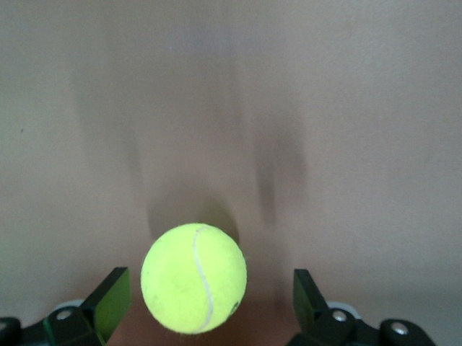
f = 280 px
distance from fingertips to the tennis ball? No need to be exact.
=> 0.03 m
